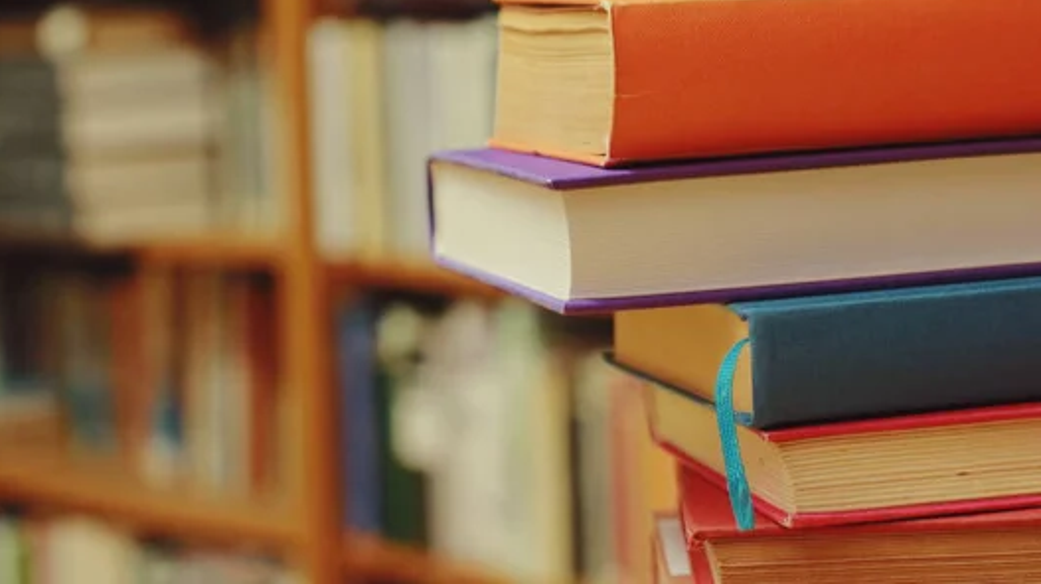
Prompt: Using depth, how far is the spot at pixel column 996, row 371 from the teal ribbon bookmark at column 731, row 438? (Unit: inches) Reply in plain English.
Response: A straight line from the spot at pixel column 996, row 371 to the teal ribbon bookmark at column 731, row 438 would be 3.3 in long.

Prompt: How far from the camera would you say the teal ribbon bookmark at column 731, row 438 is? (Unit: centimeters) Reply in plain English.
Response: In camera coordinates, the teal ribbon bookmark at column 731, row 438 has a depth of 74.0 cm.

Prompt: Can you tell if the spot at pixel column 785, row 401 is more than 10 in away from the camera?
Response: Yes.

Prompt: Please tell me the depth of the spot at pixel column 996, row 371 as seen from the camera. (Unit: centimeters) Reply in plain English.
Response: The depth of the spot at pixel column 996, row 371 is 74.6 cm.

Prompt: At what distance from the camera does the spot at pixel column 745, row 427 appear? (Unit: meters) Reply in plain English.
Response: From where the picture was taken, the spot at pixel column 745, row 427 is about 0.746 m away.

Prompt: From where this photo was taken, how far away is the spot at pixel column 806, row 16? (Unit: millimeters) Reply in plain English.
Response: In camera coordinates, the spot at pixel column 806, row 16 has a depth of 749 mm.

